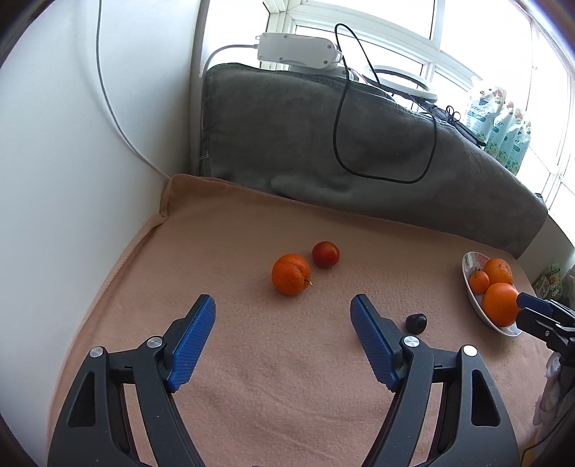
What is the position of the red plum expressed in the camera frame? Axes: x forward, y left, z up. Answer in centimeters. 24.3, -4.7, -1.8
